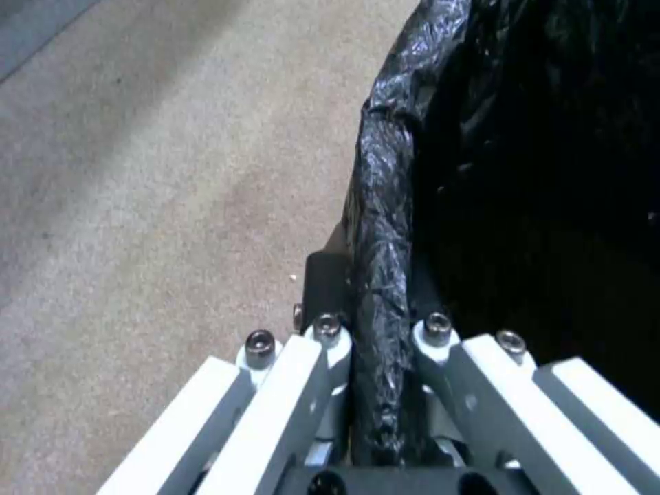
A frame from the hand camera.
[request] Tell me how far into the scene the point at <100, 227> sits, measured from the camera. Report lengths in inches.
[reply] 13.6
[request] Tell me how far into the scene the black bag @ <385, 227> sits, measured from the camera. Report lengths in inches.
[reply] 4.2
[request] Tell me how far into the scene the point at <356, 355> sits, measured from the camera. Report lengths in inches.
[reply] 3.7
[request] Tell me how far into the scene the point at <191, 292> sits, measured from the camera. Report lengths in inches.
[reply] 13.4
